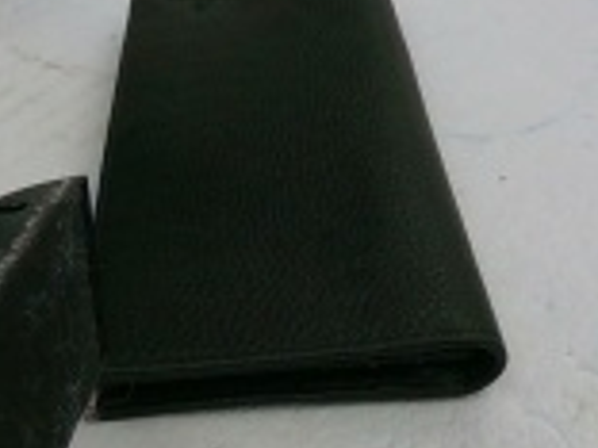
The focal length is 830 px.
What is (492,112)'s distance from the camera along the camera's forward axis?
27.3 cm

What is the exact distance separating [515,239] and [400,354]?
0.067m

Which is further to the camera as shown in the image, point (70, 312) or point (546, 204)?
point (546, 204)

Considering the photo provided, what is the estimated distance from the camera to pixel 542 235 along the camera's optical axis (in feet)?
0.741

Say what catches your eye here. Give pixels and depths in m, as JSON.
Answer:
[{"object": "black wallet", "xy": [274, 178], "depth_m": 0.220}]

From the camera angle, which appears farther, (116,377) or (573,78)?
(573,78)

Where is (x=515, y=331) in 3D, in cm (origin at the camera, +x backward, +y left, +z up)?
(-19.9, -5.2, -2.6)

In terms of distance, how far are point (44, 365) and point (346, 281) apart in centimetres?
10.3

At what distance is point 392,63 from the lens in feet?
0.876

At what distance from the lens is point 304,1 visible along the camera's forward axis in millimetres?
300

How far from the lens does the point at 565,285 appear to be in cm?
21.1

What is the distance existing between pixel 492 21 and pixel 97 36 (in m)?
0.149

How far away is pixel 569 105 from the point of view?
0.276 m

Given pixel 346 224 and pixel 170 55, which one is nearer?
pixel 346 224

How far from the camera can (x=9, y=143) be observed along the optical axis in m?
0.262

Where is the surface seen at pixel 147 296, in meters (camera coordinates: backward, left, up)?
(-0.188, 0.034, -0.017)

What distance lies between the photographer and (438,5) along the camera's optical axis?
33.2 centimetres

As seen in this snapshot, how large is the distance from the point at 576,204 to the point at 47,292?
0.175 meters
